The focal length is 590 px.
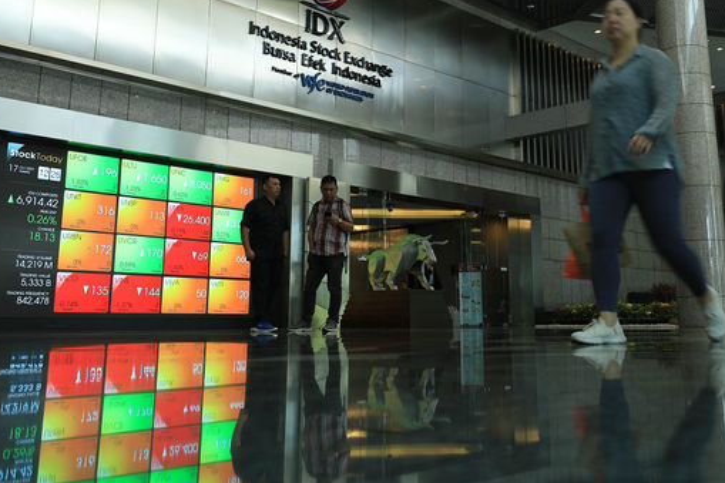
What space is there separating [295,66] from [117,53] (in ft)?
10.9

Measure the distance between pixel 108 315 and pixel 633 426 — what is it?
9.16 metres

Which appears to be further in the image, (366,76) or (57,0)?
(366,76)

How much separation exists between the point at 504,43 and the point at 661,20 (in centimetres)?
597

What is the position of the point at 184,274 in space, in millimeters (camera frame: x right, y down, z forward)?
(-2956, 547, 9869)

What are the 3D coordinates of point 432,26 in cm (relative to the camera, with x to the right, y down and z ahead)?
(162, -500, 1388)

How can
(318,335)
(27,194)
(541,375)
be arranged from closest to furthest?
(541,375) < (318,335) < (27,194)

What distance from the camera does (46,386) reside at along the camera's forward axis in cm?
179

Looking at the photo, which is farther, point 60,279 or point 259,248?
point 60,279

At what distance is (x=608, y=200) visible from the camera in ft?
10.9

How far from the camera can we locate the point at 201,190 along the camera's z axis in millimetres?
10262

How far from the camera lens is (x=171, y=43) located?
996 centimetres

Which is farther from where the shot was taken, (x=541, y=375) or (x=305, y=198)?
(x=305, y=198)

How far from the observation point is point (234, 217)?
1056 cm

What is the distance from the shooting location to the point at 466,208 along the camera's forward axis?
14.5 metres

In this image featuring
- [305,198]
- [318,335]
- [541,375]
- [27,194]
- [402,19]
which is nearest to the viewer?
[541,375]

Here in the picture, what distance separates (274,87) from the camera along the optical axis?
36.5ft

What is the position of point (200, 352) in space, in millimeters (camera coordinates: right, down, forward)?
(-932, 639, 3403)

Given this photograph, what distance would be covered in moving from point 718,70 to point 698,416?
21808 millimetres

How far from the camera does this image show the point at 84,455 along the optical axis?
0.91 m

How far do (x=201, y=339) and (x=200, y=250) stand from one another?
16.6 ft

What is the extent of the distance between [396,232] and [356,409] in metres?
11.4

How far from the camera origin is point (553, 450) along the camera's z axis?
3.03 ft
